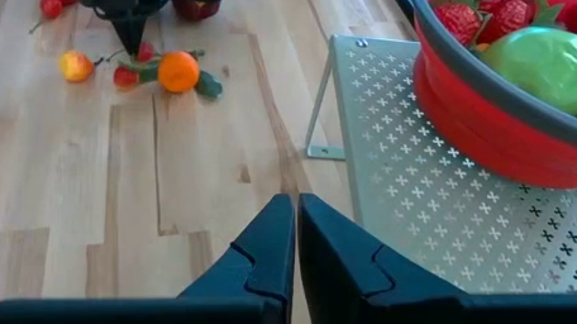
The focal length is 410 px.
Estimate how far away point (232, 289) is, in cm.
6.0
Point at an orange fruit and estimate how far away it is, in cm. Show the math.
Location: (179, 67)
Edge pixels: (157, 72), (199, 72)
Size in the image = 199 - 157 = 42 px
Actual size: about 4.3 cm
Depth = focal length * actual size / size in the image = 410 * 4.3 / 42 = 42.0 cm
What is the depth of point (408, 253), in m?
0.213
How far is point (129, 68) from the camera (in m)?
0.451
